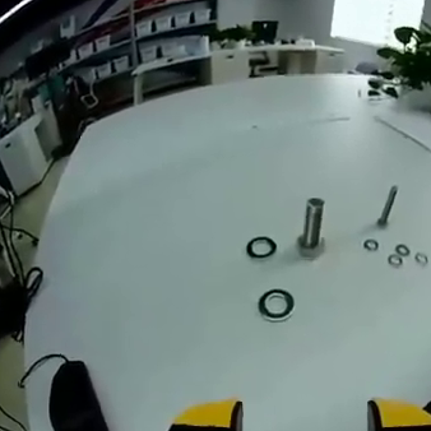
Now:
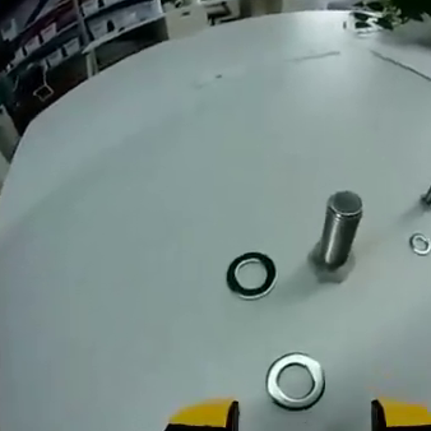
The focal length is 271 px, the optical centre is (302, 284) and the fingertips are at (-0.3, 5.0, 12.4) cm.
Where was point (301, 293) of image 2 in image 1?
[288, 262]
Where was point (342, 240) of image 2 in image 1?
[314, 227]
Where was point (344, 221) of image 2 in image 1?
[315, 213]
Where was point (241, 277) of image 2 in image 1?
[253, 248]
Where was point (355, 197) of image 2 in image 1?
[322, 201]
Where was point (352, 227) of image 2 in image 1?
[319, 216]
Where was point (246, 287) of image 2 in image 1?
[257, 253]
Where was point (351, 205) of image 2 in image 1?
[319, 204]
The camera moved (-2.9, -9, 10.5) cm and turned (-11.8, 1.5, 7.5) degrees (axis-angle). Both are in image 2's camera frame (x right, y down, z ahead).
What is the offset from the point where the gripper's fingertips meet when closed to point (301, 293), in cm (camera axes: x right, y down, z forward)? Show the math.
Match in image 1: (288, 262)
Lens distortion: small
Without the rotation = (288, 262) rotated by (11.8, -1.5, -7.5) degrees = (274, 207)
Disparity in y = 207 - 293 = -86 px
Pixels from centre = 207 - 284 = -77 px
Depth = (focal length · move down - pixels from centre · move ahead) / disparity = (271 · (-9) - (-77) · 10.5) / (-86) = (-2439 - (-808.5)) / (-86) = -1630.5 / (-86) = 19.0 cm
Right of the camera = (x - centre x) · depth / focal length = (301 - 302) · 19.0 / 271 = -0.1 cm
Down from the camera = (y - centre y) · depth / focal length = (293 - 284) · 19.0 / 271 = 0.6 cm
Offset = (right, down, depth) - fingertips = (-0.1, 0.6, 19.0) - (-0.3, 5.0, 12.4) = (0.2, -4.4, 6.6) cm
Is that point where the fingertips would close? no
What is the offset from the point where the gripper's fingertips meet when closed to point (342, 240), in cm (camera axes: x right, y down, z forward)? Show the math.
Match in image 1: (314, 227)
Lens distortion: small
Without the rotation = (314, 227) rotated by (11.8, -1.5, -7.5) degrees = (296, 165)
Disparity in y = 165 - 240 = -75 px
Pixels from centre = 165 - 284 = -119 px
Depth = (focal length · move down - pixels from centre · move ahead) / disparity = (271 · (-9) - (-119) · 10.5) / (-75) = (-2439 - (-1249.5)) / (-75) = -1189.5 / (-75) = 15.9 cm
Right of the camera = (x - centre x) · depth / focal length = (342 - 302) · 15.9 / 271 = 2.3 cm
Down from the camera = (y - centre y) · depth / focal length = (240 - 284) · 15.9 / 271 = -2.6 cm
Offset = (right, down, depth) - fingertips = (2.3, -2.6, 15.9) - (-0.3, 5.0, 12.4) = (2.6, -7.6, 3.5) cm
Is that point where the fingertips would close? no
